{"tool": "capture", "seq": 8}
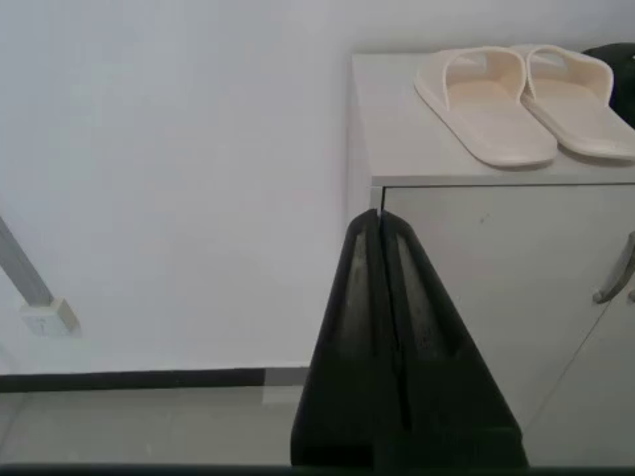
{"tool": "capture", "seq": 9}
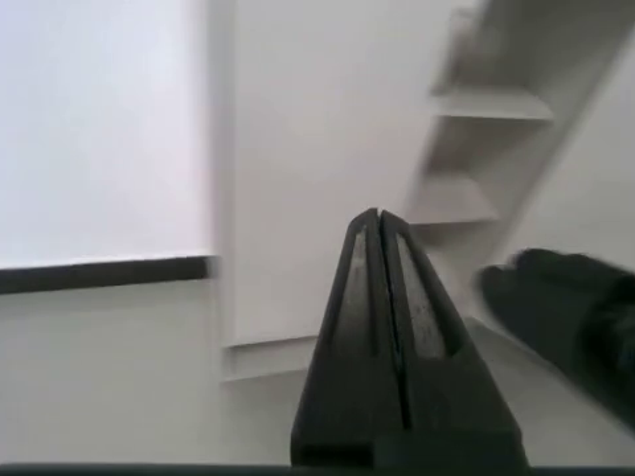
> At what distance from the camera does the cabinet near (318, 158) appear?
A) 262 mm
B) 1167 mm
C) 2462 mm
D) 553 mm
D)
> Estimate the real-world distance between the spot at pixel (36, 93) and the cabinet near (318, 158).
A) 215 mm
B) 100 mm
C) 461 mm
C)
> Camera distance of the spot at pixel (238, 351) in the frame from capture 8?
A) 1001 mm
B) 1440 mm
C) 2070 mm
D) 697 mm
A)
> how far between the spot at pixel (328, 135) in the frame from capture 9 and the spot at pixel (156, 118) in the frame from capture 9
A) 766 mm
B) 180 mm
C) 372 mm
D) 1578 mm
C)
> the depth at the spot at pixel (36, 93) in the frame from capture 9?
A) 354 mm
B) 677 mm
B)
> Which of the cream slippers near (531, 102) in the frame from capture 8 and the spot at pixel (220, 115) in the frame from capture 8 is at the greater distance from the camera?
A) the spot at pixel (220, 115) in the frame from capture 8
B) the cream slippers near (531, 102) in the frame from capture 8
A)
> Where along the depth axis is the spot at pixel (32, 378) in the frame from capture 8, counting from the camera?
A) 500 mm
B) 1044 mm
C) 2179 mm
B)
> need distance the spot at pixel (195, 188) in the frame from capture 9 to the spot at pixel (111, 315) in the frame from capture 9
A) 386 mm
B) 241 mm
A)
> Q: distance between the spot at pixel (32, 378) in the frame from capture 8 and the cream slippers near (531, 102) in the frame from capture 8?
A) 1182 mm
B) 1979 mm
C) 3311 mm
A)
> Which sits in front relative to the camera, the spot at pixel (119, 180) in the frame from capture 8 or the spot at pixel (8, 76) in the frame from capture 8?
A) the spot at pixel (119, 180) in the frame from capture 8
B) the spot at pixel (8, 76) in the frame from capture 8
B)
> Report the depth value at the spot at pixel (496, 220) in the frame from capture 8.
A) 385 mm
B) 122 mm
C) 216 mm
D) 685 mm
A)
